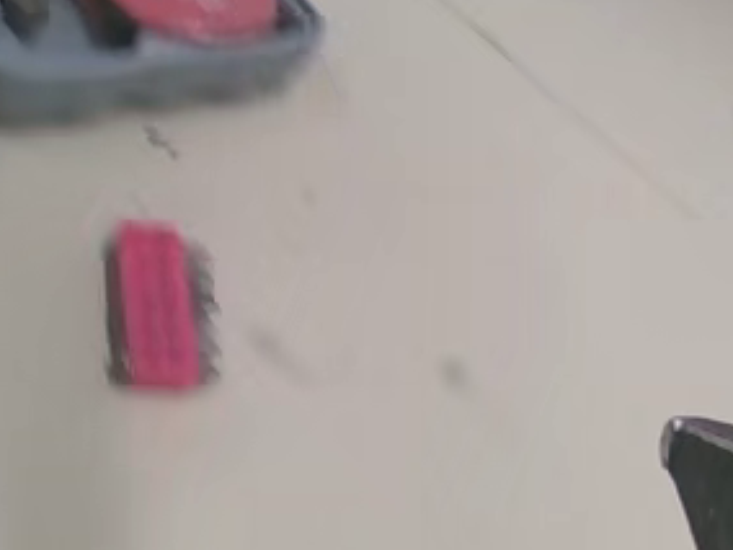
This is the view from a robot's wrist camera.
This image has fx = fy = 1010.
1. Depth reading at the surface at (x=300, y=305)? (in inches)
~10 in
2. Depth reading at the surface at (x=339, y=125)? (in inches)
~12 in
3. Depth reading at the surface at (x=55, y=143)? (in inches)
~10 in
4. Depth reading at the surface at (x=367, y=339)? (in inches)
~10 in
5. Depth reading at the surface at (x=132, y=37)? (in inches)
~11 in
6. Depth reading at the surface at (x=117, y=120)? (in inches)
~11 in
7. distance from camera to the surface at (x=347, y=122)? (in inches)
~12 in
